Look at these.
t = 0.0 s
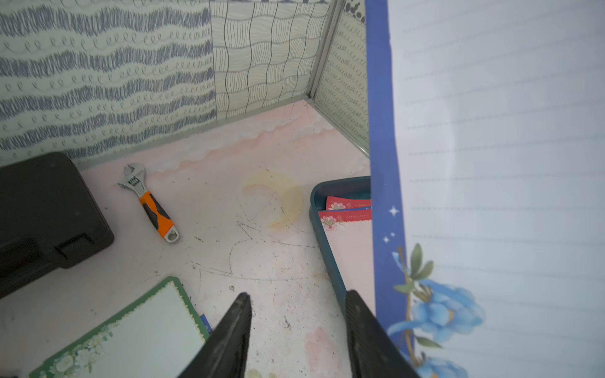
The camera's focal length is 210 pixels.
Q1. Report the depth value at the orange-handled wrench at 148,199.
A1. about 414 millimeters

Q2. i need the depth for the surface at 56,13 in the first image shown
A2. about 303 millimeters

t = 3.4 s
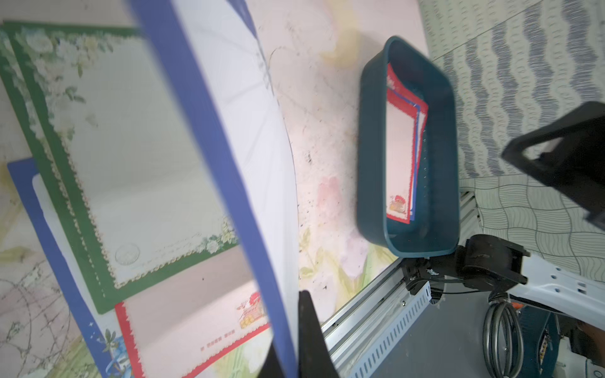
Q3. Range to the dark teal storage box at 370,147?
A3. about 353 millimeters

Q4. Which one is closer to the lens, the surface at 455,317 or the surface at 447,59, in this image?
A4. the surface at 455,317

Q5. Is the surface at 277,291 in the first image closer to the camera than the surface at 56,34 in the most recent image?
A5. no

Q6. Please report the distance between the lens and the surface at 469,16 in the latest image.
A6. about 551 millimeters

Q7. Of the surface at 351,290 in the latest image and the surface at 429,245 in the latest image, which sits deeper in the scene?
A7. the surface at 429,245 in the latest image

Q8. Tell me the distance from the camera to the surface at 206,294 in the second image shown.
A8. about 241 millimeters

